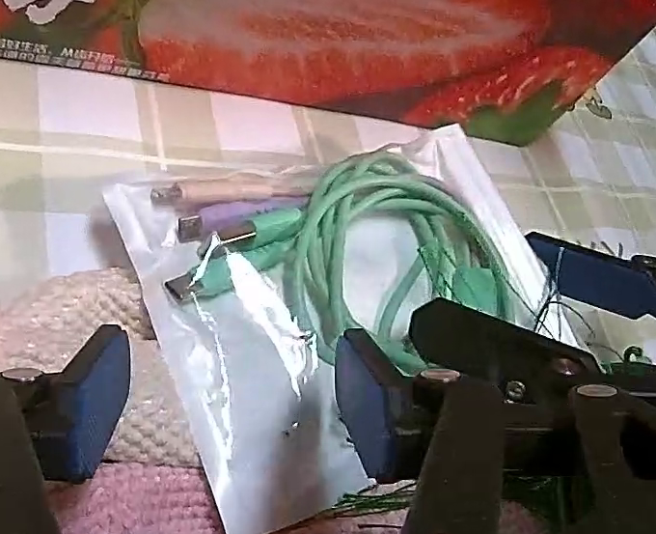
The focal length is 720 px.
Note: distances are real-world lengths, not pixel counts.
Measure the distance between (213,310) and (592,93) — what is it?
0.343 metres

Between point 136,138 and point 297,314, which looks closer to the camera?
point 297,314

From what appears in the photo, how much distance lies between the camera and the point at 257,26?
0.236 metres

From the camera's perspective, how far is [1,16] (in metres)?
0.202

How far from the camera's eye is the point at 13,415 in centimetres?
8.7

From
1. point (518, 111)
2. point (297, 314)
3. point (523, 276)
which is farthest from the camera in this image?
point (518, 111)

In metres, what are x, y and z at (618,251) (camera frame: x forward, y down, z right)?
(0.355, -0.005, 0.152)

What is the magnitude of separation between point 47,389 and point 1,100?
14.8 centimetres

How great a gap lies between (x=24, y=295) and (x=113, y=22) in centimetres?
9.7

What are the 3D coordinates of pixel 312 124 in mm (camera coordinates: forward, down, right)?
(285, -57, -6)

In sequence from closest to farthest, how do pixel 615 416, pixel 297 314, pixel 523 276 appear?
pixel 615 416, pixel 297 314, pixel 523 276

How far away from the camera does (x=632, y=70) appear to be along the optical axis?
49.4 cm

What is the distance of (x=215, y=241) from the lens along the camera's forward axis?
0.628 feet

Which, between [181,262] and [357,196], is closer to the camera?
[181,262]

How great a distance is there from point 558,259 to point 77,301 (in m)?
0.163

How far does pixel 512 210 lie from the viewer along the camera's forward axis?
326 millimetres

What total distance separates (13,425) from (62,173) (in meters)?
0.147

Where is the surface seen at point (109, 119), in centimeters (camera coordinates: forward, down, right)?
(23.4, -5.0, -7.4)

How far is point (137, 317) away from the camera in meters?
0.182

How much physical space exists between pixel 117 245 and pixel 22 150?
43 millimetres

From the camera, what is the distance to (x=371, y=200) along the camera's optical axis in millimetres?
224

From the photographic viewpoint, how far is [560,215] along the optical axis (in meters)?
0.345

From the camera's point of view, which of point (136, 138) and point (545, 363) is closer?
point (545, 363)
